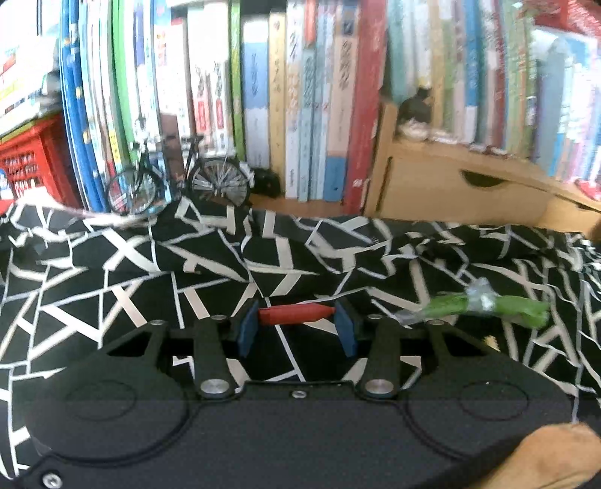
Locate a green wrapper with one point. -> (488, 305)
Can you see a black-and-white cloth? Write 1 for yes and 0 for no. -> 1
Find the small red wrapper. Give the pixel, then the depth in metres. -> (297, 314), 0.139 metres
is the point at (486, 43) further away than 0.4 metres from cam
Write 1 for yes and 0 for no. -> 0
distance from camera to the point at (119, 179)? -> 0.275 metres
